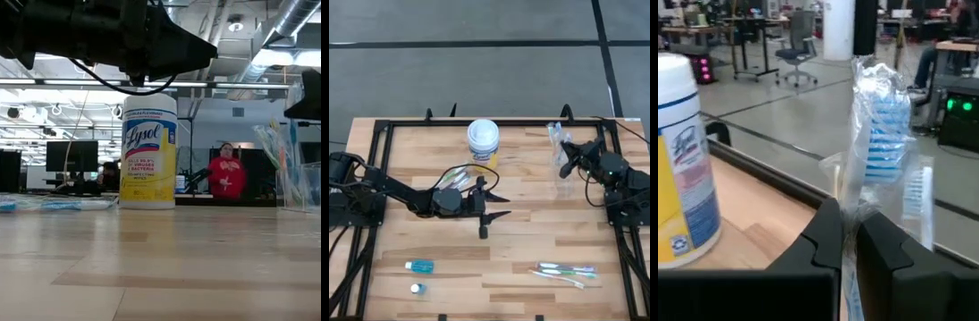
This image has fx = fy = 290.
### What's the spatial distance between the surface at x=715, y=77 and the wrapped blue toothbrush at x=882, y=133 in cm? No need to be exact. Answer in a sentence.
The distance separating the surface at x=715, y=77 and the wrapped blue toothbrush at x=882, y=133 is roughly 575 cm.

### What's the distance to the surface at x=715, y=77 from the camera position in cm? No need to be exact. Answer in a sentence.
The z-distance from the camera to the surface at x=715, y=77 is 530 cm.

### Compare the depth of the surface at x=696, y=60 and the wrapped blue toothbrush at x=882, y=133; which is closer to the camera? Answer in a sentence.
Of the surface at x=696, y=60 and the wrapped blue toothbrush at x=882, y=133, the camera is closer to the wrapped blue toothbrush at x=882, y=133.

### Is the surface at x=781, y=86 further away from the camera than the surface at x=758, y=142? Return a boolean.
true

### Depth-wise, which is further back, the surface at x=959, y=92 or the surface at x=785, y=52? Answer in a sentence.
Of the surface at x=959, y=92 and the surface at x=785, y=52, the camera is farther from the surface at x=785, y=52.

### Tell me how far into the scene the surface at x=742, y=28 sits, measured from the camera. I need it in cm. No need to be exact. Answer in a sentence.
Judging by eye, the surface at x=742, y=28 is 512 cm from the camera.

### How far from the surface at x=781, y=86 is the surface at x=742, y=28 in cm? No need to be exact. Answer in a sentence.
A straight line from the surface at x=742, y=28 to the surface at x=781, y=86 would be 143 cm long.

